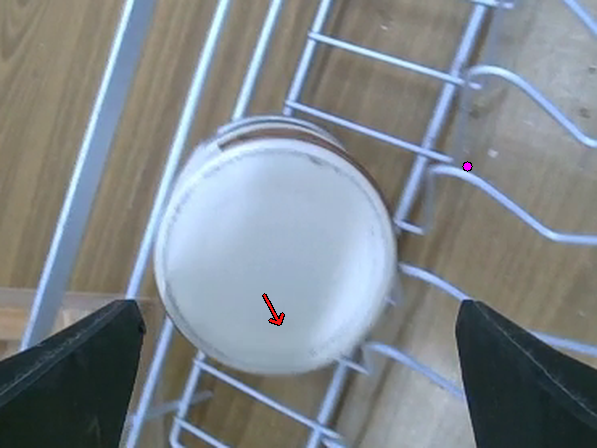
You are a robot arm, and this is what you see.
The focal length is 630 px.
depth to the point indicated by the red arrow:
0.163m.
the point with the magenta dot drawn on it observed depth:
0.261m.
